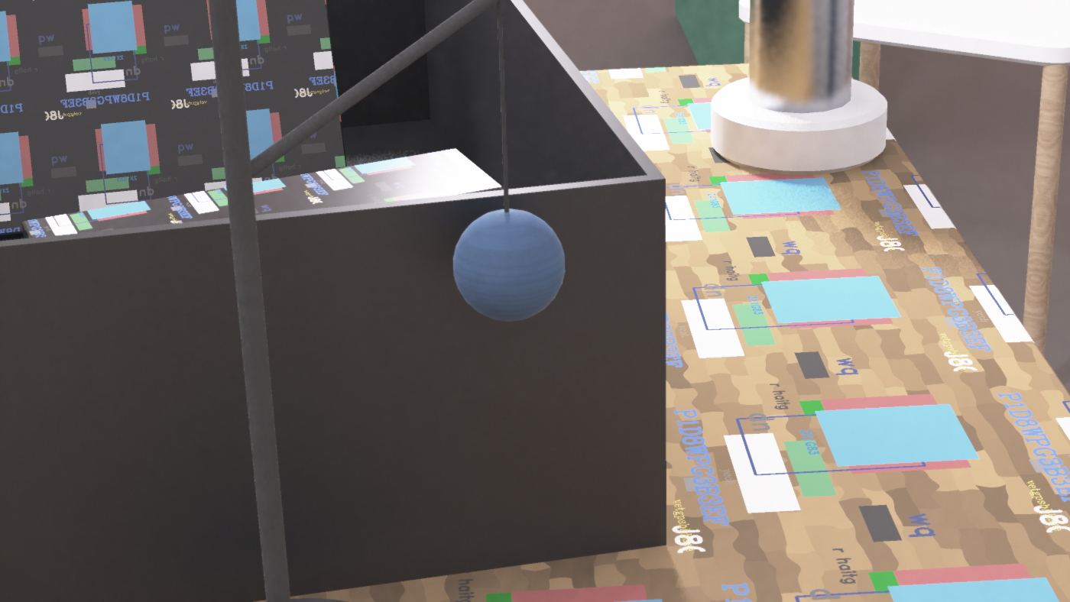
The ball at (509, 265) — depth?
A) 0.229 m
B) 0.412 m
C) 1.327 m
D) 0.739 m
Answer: D)
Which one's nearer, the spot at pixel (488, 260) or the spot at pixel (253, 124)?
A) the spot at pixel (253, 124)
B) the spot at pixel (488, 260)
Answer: B)
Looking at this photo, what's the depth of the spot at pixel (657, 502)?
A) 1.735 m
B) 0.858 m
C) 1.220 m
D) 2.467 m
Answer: B)
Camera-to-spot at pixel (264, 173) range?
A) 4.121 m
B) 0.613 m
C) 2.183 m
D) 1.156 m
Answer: D)
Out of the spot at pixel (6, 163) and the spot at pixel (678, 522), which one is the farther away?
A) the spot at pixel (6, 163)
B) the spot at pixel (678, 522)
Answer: A)
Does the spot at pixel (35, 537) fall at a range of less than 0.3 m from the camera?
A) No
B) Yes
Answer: A)
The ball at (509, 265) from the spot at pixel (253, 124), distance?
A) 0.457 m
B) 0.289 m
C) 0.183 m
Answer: A)
